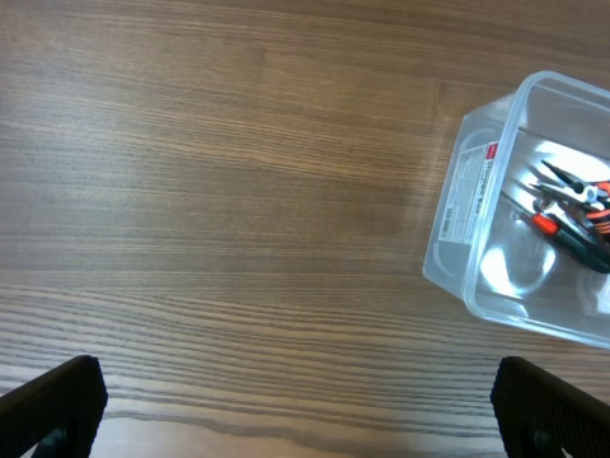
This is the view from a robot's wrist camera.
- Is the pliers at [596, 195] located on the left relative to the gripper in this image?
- no
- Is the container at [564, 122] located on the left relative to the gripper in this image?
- no
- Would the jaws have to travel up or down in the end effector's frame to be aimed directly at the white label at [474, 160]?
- You'd move down.
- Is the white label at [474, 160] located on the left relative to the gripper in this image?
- no
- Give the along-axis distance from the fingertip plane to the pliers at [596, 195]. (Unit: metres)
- Around 0.299 metres forward.
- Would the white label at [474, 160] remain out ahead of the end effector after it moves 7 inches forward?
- yes
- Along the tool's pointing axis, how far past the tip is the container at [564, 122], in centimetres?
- Roughly 31.3 centimetres ahead of the tips.
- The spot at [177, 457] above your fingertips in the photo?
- No.
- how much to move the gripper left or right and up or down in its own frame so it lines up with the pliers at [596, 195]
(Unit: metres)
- Shift 0.284 metres right and 0.071 metres down.
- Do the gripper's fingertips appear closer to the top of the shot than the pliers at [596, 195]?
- No.
